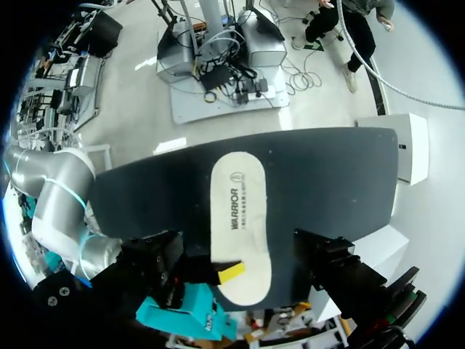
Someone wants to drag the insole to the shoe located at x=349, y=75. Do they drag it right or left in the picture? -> right
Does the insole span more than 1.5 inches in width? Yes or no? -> yes
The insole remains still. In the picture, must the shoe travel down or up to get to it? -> down
